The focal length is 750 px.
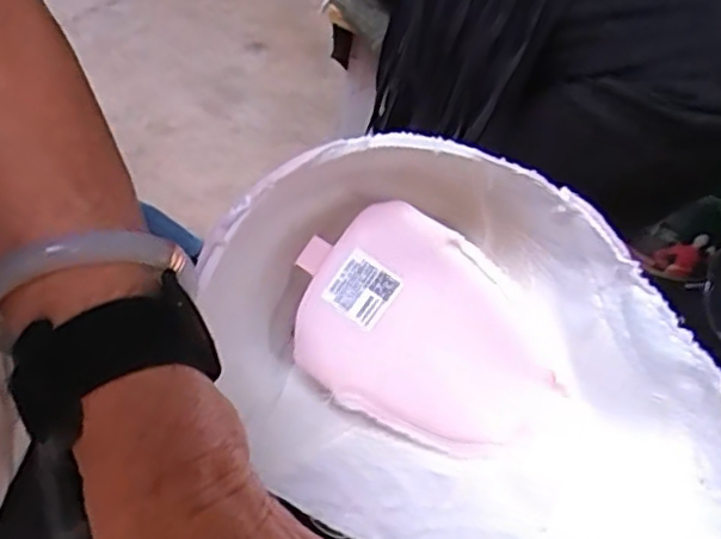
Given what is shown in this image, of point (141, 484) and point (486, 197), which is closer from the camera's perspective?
point (141, 484)

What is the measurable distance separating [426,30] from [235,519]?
1.765 ft

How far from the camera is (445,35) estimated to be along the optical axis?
2.067 feet

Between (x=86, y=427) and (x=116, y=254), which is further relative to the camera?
(x=116, y=254)

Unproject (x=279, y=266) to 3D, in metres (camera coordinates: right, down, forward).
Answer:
(-0.037, -0.001, 0.342)

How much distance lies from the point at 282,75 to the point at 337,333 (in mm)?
852

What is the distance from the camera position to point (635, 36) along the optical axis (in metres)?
0.564

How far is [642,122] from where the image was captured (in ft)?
1.783

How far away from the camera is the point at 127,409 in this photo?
19.7 centimetres

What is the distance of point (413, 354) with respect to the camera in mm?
303

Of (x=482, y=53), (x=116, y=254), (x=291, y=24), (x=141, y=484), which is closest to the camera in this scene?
(x=141, y=484)

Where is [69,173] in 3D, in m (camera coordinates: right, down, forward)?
(-0.087, -0.029, 0.224)

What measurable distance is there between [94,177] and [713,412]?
212 mm

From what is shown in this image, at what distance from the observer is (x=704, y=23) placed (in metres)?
0.542

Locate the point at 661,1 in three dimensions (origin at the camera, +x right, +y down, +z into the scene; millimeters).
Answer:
(224, -199, 557)

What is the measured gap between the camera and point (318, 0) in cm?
124.8

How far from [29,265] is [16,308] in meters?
0.013

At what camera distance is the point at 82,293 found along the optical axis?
0.688 feet

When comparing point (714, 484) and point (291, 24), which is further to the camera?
point (291, 24)

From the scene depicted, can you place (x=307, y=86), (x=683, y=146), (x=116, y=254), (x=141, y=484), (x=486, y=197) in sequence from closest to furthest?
(x=141, y=484)
(x=116, y=254)
(x=486, y=197)
(x=683, y=146)
(x=307, y=86)

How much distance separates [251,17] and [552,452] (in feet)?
3.589

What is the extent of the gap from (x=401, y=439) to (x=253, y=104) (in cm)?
82.5

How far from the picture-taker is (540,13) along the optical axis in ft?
1.959
